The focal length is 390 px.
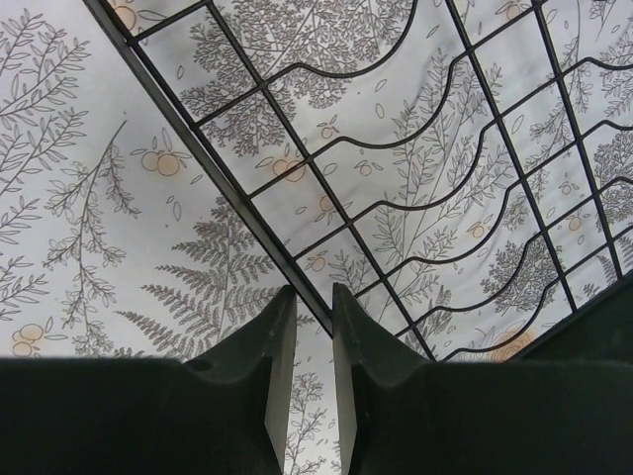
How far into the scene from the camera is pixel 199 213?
0.620ft

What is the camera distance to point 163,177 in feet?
0.590

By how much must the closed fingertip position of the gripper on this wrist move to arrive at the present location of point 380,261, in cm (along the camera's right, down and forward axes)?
(3.7, -0.8, 7.2)

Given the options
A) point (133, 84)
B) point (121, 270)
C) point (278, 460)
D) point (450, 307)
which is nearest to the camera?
point (278, 460)

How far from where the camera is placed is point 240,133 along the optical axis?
0.183 meters

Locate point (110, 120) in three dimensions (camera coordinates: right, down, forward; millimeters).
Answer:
(-90, -53, 168)

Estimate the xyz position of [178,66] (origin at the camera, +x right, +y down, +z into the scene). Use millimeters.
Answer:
(-60, -76, 168)

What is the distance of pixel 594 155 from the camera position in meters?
0.236

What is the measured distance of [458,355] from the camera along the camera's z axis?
0.256 m

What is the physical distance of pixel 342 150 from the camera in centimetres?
19.7

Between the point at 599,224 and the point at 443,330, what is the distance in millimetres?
126

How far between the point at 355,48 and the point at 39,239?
17.1 centimetres

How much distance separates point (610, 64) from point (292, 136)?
0.622 feet

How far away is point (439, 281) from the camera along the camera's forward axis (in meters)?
0.235

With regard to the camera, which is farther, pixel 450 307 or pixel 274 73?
pixel 450 307

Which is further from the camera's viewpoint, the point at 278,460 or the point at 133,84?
the point at 133,84

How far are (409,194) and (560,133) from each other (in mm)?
100

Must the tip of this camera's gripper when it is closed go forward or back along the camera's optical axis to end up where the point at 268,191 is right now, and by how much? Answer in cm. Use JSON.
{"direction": "forward", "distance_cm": 4.5}

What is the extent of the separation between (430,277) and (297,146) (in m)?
0.111

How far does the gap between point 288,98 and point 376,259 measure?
0.322 ft

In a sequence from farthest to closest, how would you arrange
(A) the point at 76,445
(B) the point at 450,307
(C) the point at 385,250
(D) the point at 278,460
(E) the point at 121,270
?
(B) the point at 450,307 → (C) the point at 385,250 → (E) the point at 121,270 → (D) the point at 278,460 → (A) the point at 76,445

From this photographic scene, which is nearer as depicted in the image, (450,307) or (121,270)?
(121,270)

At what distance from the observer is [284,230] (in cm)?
20.2

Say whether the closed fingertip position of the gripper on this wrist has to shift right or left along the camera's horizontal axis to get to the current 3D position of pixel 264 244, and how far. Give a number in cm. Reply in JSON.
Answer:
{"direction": "left", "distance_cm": 2.6}

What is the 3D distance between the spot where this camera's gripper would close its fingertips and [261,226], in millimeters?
62

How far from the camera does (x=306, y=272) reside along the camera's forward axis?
0.695 feet

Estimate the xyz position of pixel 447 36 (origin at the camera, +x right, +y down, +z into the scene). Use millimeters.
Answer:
(65, -103, 193)
